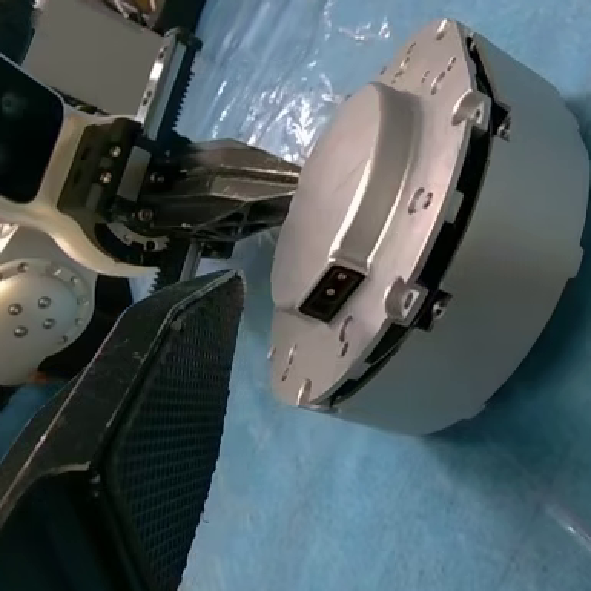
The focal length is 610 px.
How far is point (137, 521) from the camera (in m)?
0.062
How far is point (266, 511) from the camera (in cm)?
19.8
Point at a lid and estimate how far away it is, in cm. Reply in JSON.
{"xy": [361, 186], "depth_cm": 11.7}
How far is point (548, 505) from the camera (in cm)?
11.5
